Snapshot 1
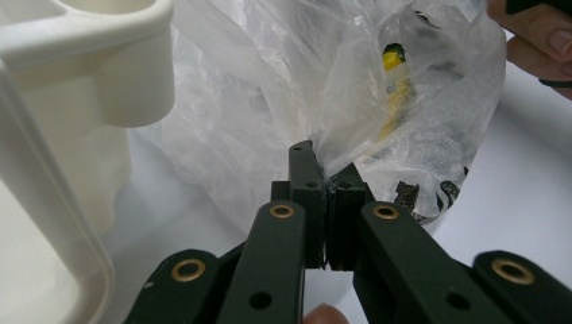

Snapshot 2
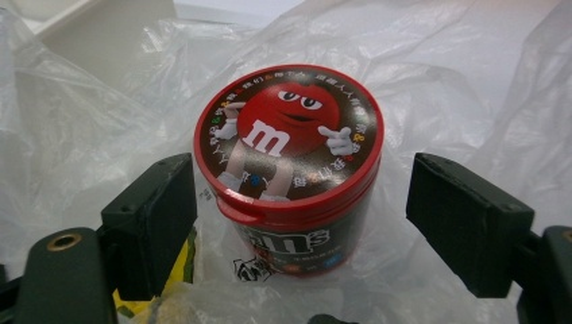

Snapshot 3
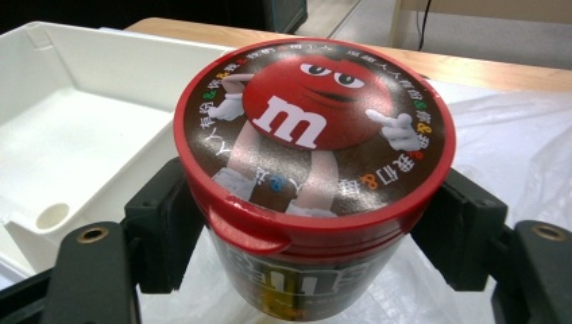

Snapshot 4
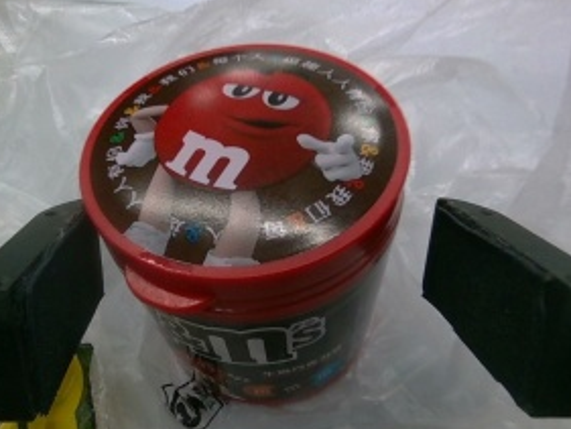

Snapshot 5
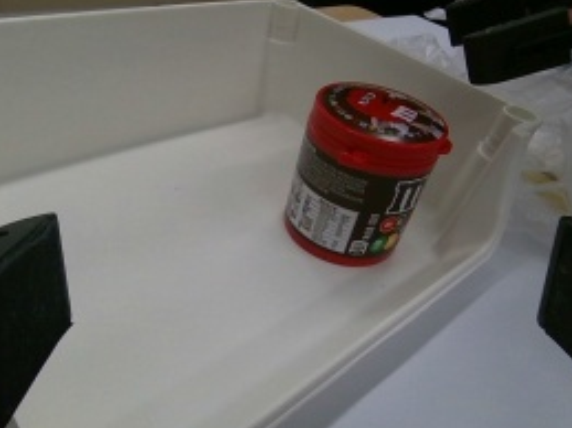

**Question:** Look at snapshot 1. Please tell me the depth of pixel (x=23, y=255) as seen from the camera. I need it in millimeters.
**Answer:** Roughly 90 mm from the viewpoint.

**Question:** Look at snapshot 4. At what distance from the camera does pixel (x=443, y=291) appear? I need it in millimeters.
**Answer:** I'd say 94 mm.

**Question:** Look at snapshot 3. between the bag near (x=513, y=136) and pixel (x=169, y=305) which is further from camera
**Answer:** That would be the bag near (x=513, y=136).

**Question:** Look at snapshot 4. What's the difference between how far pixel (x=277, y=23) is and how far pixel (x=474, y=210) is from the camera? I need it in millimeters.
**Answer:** 160 mm, approximately.

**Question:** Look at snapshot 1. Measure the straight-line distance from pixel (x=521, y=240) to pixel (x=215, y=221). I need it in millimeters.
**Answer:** I'd say 146 mm.

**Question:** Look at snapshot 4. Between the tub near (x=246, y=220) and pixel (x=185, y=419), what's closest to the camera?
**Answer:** Pretty sure it's the tub near (x=246, y=220).

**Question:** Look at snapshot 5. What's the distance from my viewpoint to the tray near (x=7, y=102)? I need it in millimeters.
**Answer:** Somewhere near 235 mm.

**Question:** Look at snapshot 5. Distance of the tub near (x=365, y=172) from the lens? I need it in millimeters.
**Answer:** 217 mm, roughly.

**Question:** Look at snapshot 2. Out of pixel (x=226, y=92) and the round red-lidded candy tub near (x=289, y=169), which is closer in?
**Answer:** The round red-lidded candy tub near (x=289, y=169) is closest.

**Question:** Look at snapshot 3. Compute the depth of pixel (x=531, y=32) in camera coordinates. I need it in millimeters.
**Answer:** I'd say 1734 mm.

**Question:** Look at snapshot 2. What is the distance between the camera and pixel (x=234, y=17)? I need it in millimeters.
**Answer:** Depth: 298 mm.

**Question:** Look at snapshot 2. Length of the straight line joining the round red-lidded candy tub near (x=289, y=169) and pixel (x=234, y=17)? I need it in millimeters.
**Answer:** Straight line: 263 mm.

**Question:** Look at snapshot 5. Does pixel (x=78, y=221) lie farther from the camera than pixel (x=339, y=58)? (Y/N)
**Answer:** N

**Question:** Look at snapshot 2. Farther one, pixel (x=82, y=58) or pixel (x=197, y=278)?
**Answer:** Pixel (x=82, y=58) is deeper.

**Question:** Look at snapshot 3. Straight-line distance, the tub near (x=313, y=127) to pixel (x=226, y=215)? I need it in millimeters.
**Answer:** Just about 29 mm.

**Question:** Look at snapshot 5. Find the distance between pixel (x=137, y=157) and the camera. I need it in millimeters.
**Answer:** Close to 292 mm.

